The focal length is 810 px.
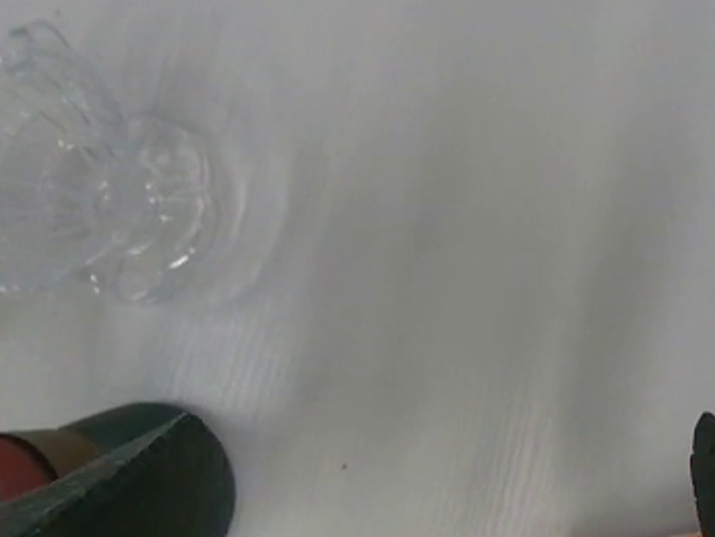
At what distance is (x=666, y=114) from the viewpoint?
34.5 centimetres

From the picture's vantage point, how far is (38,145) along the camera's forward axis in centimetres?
45.8

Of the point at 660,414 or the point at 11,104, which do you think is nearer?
the point at 660,414

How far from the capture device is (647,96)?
1.144ft

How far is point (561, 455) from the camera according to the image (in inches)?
13.38

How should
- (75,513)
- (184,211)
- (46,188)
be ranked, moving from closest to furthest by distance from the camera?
(75,513) < (184,211) < (46,188)

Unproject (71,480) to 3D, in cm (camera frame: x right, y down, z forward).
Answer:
(-3.7, 2.8, 11.0)

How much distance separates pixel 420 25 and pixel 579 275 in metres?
0.142

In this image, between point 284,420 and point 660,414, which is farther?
point 284,420

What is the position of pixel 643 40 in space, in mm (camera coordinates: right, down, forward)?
(127, -102, 353)

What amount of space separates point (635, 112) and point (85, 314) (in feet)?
0.948

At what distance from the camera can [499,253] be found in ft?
1.189

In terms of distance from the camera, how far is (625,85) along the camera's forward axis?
35.3 cm

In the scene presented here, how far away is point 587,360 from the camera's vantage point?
1.121 ft

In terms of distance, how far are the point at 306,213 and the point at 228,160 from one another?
52mm

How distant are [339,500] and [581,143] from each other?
19.6 cm

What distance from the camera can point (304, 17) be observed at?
415 millimetres

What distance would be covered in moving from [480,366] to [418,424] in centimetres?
3.9

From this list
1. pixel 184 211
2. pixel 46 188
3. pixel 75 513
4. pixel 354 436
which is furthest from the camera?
pixel 46 188

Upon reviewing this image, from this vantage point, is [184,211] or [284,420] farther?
[184,211]

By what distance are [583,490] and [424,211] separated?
0.475ft

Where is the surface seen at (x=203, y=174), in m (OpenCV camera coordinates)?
(-0.075, -0.046, 0.422)

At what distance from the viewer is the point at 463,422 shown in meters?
0.357
